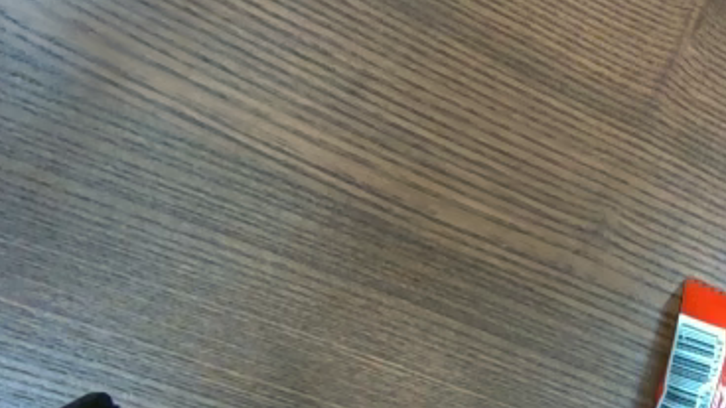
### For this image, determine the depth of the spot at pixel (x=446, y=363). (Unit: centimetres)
17.1 centimetres.

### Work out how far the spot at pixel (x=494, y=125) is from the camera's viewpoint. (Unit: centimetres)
16.7 centimetres.

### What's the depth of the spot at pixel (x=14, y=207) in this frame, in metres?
0.162 metres.

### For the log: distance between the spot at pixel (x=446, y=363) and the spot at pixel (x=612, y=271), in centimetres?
5.3 centimetres.

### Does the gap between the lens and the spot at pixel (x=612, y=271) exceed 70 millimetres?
Yes.

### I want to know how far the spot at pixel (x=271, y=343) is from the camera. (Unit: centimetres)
16.8 centimetres.

